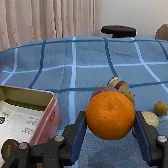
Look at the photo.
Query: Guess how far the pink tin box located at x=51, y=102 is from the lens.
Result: 168 mm
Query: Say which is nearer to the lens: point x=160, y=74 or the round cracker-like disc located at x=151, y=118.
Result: the round cracker-like disc located at x=151, y=118
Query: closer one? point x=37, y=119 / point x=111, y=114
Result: point x=111, y=114
